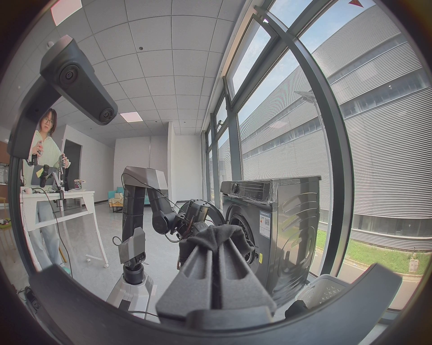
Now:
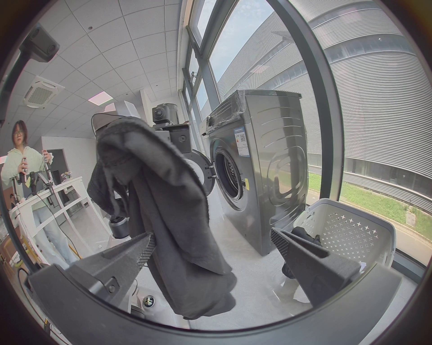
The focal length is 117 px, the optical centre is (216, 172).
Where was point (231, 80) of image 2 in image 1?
[255, 140]
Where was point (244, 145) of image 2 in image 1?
[267, 228]
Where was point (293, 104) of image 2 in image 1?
[312, 188]
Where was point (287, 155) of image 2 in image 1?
[299, 236]
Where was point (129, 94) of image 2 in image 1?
[158, 122]
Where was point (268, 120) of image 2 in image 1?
[291, 207]
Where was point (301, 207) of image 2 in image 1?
[304, 276]
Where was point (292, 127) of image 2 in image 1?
[308, 210]
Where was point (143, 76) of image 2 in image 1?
[175, 111]
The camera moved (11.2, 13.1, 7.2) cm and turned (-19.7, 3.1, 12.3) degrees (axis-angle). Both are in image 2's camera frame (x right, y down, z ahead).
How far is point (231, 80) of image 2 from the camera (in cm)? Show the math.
In image 1: (255, 140)
Lens distortion: too large to triangulate
Estimated depth ≈ 123.4 cm
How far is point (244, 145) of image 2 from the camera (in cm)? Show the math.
In image 1: (267, 228)
Lens distortion: too large to triangulate
Estimated depth ≈ 43.2 cm
